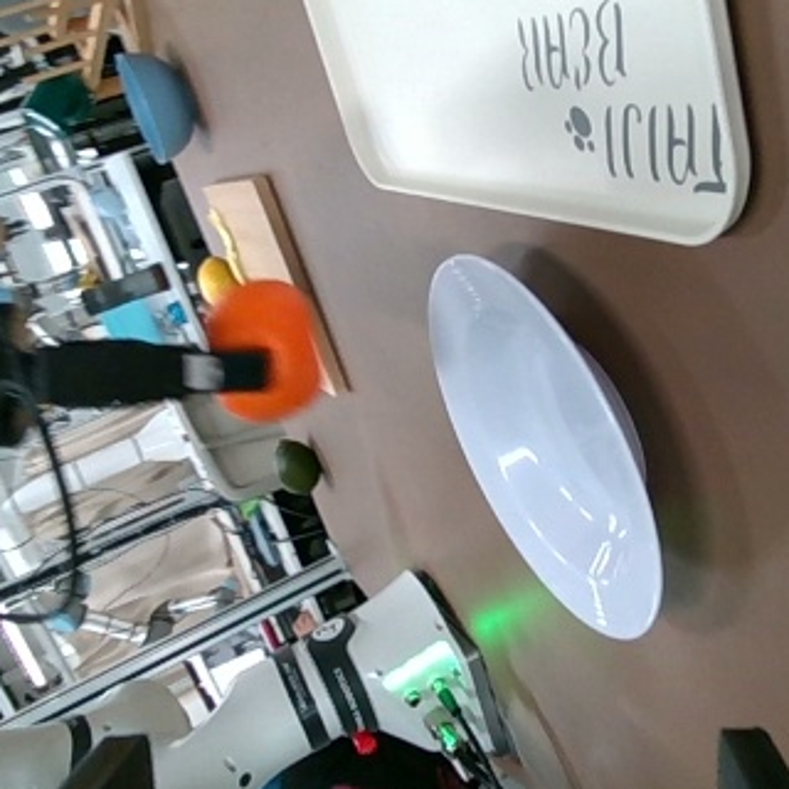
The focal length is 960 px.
Report the distance the plate at (x=546, y=442) lies ahead of the fingertips along the gripper's heading. (Unit: centimetres) Roughly is fine. Spell it out.
Thirty-nine centimetres
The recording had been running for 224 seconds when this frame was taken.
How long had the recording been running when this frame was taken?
224 seconds
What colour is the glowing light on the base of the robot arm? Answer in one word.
Green
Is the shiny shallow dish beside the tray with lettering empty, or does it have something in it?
It is empty
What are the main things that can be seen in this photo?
There is a tray with lettering, a white shallow dish, a round orange object, a blue bowl, a wooden board, a dark green rounded object and a white robot arm on or around a brown table.
how far left or right do the fingers have to go to be in line with the plate at (x=546, y=442)
(Unit: centimetres) Roughly is fine. Spell it out.
Four centimetres to the right
